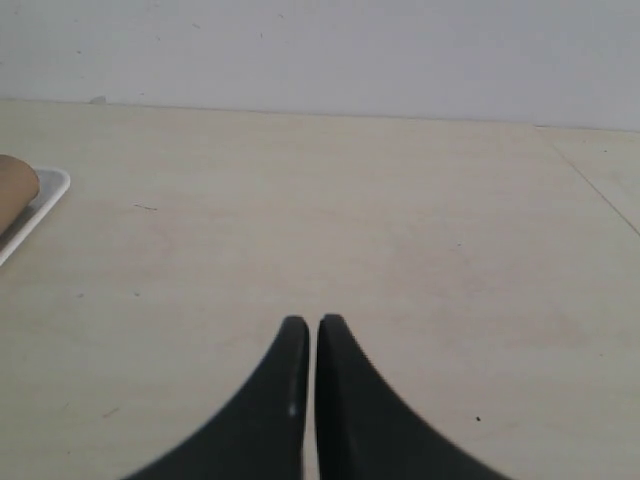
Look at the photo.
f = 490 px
In this image, the depth of the point at (50, 217) is roughly 44.3cm.
In camera coordinates, the point at (152, 401) has a depth of 29.6cm.
The distance from the camera to the point at (24, 408) is 28.7cm.
The vector from the point at (152, 401) to the point at (338, 142) has a length of 39.3cm.
For the point at (338, 142) versus the point at (600, 422), the deeper object is the point at (338, 142).
The point at (159, 129) has a depth from the camera of 61.0cm.
The distance from the camera to the point at (213, 119) is 64.4cm.
The point at (50, 217) and the point at (159, 129) are 20.4cm apart.
